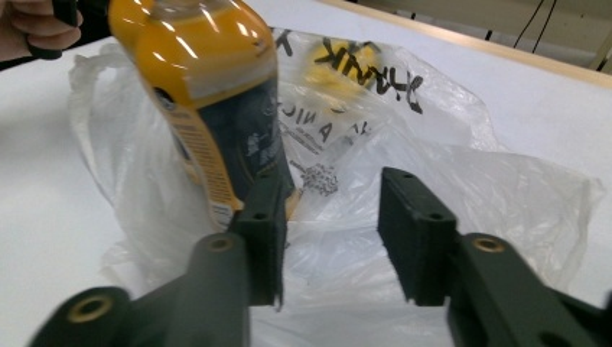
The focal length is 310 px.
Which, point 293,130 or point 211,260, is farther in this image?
point 293,130

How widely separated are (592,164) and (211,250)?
283 mm

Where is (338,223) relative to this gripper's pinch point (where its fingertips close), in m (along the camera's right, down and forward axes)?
(0.013, 0.027, 0.096)

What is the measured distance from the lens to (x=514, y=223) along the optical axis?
0.194 metres

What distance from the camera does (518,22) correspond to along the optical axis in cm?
123.4

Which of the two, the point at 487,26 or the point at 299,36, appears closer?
the point at 299,36

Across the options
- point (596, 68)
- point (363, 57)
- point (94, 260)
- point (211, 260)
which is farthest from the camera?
point (596, 68)

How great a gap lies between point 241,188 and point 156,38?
0.080 meters

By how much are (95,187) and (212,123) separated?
19.2 cm

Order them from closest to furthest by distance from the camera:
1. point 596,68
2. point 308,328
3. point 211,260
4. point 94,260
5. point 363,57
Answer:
point 211,260 < point 308,328 < point 94,260 < point 363,57 < point 596,68

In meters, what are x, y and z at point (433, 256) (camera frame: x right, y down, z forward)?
(0.030, 0.020, 0.073)

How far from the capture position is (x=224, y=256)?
65mm

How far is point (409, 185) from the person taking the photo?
0.290ft

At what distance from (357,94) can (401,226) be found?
20.1 centimetres

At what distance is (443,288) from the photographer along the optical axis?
0.248ft

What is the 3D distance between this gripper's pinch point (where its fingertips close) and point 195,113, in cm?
6.4

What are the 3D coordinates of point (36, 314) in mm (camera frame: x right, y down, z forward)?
(-164, 86, 190)

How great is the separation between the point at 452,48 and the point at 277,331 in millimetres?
355

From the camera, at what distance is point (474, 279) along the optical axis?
0.061 m

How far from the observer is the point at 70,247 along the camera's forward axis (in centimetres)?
22.2

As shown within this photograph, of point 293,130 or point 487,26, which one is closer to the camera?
point 293,130

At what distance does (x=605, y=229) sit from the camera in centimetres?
19.3

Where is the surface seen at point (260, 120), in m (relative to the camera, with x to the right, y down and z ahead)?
(-0.021, -0.024, 0.145)

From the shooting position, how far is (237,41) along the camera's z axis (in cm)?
11.9

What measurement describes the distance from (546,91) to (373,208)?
22.1 centimetres

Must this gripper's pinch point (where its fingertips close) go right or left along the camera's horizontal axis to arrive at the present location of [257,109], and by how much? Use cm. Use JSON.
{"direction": "left", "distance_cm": 3.0}

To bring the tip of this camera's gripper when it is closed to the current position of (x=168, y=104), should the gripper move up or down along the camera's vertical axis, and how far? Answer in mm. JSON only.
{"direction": "up", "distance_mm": 34}
